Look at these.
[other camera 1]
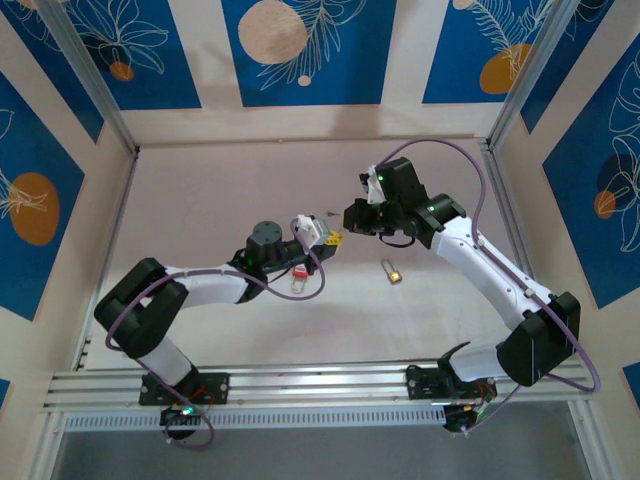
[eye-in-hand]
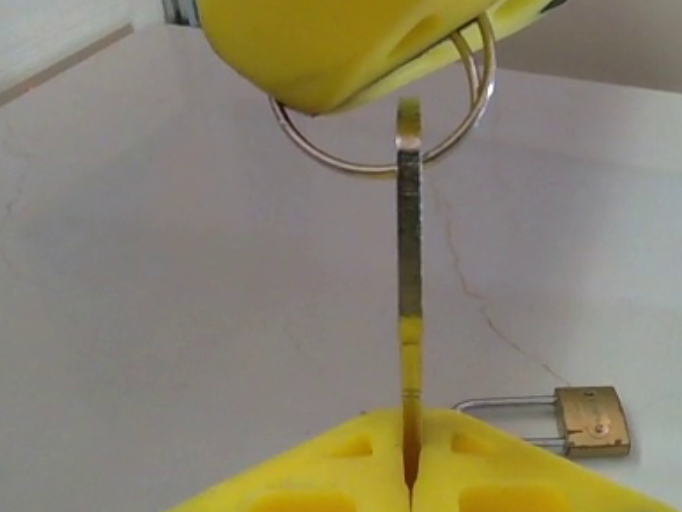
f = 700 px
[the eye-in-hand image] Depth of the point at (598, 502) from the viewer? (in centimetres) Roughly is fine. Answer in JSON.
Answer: {"result_cm": 7}
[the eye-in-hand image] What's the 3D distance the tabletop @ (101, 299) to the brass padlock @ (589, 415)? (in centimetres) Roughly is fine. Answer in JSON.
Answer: {"result_cm": 25}
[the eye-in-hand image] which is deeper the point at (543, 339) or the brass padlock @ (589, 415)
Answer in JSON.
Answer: {"result": "point at (543, 339)"}
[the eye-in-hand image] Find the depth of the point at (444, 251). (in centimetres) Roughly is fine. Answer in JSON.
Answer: {"result_cm": 39}
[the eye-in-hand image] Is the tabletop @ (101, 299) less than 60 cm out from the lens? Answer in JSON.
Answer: {"result": true}
